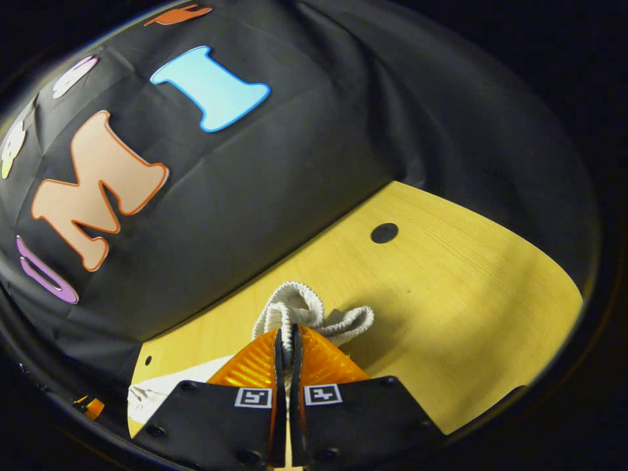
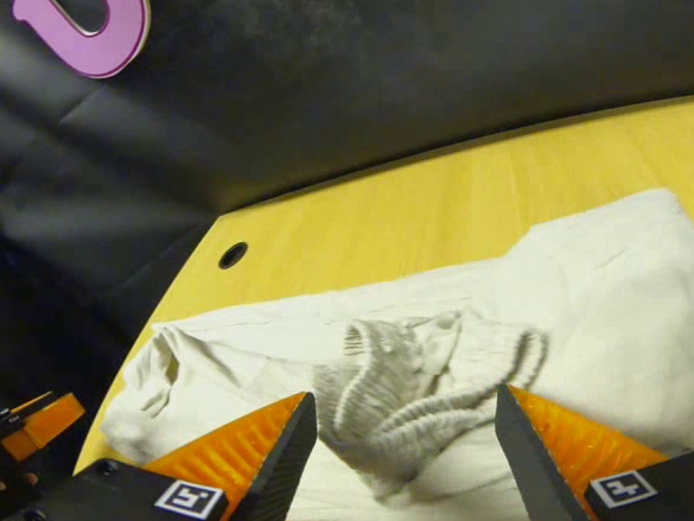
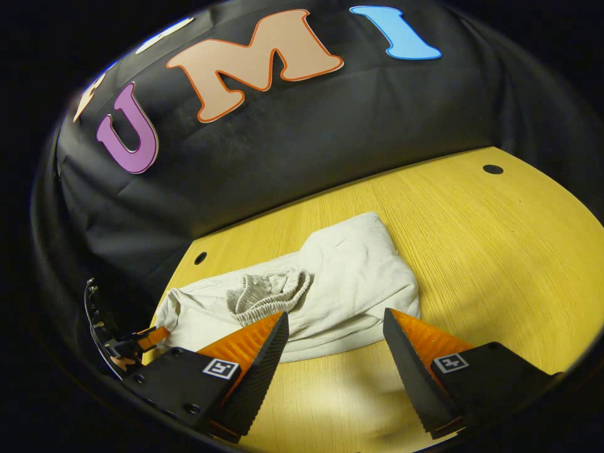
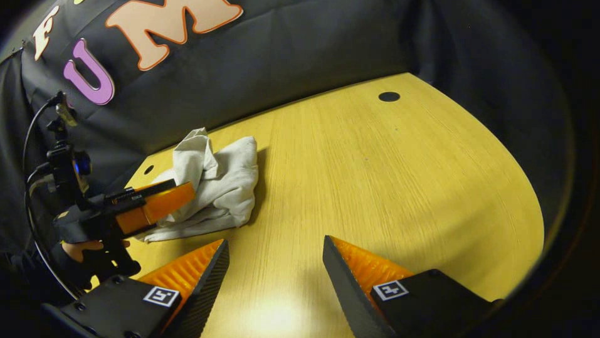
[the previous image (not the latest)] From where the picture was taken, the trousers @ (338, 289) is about 0.218 metres away.
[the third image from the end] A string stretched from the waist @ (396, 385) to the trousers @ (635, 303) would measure 0.137 metres.
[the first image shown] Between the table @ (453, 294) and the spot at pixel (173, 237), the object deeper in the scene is the spot at pixel (173, 237).
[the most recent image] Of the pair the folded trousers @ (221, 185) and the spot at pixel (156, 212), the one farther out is the folded trousers @ (221, 185).
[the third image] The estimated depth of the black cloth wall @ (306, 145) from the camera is 0.446 metres.
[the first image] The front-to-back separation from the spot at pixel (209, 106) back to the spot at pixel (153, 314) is 0.202 metres.
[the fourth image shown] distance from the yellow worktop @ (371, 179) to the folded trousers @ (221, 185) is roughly 0.241 metres
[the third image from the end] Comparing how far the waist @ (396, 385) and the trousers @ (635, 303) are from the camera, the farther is the waist.
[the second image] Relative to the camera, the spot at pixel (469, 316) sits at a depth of 0.235 metres.
